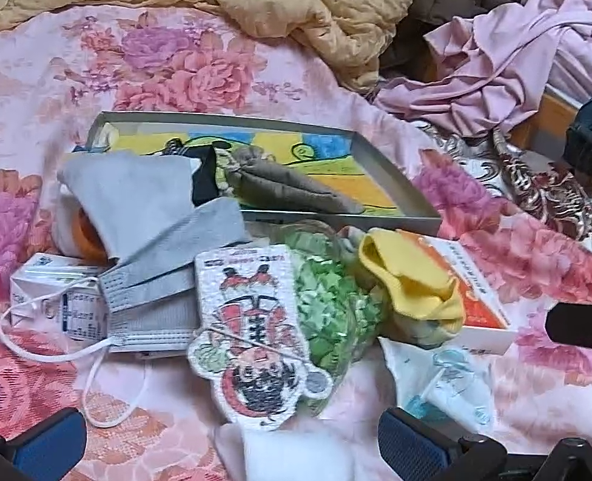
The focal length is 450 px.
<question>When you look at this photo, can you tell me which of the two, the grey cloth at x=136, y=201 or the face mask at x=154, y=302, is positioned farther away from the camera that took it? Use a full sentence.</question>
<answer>Comparing the grey cloth at x=136, y=201 with the face mask at x=154, y=302, the object at greater depth is the grey cloth.</answer>
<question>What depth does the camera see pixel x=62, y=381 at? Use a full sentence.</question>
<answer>Pixel x=62, y=381 lies at roughly 21.6 cm from the camera.</answer>
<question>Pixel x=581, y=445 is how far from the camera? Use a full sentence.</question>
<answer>Looking through the camera, pixel x=581, y=445 is about 8.2 cm away.</answer>
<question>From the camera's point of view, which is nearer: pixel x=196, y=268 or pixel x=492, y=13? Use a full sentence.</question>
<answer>Looking at pixel x=196, y=268 and pixel x=492, y=13, what sits nearer the lens is pixel x=196, y=268.</answer>
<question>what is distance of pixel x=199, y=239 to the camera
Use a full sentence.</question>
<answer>Pixel x=199, y=239 appears at a camera distance of 24.5 cm.</answer>
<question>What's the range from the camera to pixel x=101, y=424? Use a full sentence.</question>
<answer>Measured from the camera, pixel x=101, y=424 is 20.2 cm away.</answer>
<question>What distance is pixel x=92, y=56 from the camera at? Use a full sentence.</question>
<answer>In this image, the depth of pixel x=92, y=56 is roughly 61.8 cm.</answer>
